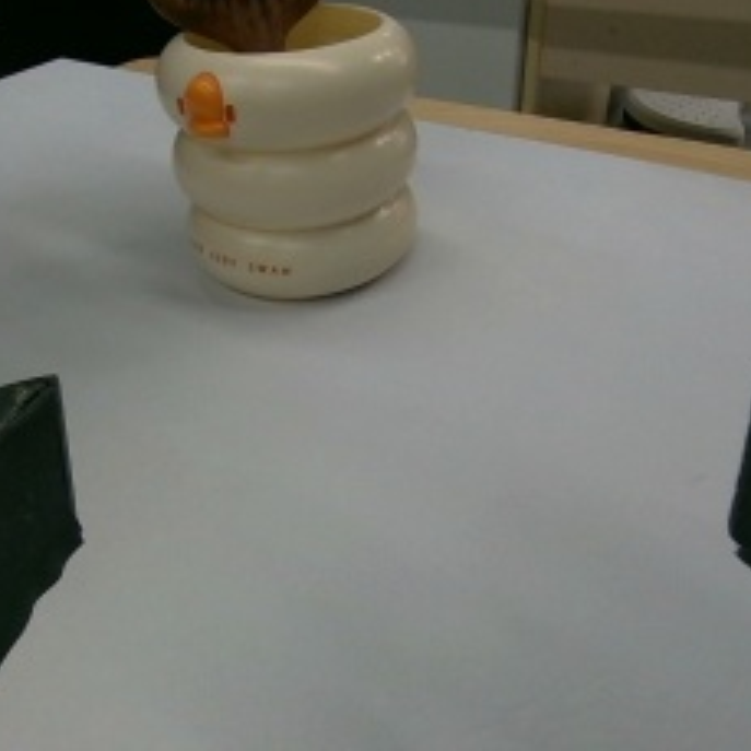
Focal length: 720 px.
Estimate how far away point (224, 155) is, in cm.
26.7
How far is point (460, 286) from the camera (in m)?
0.30
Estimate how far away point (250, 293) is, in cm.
30.0
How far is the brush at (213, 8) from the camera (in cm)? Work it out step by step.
Physical span ≈ 6.3 cm
Edge pixels: (152, 8), (313, 8)
Span in the image = 313 - 152 = 161 px
Distance = focal length · physical span / span in the image = 720 · 6.3 / 161 = 28.2 cm
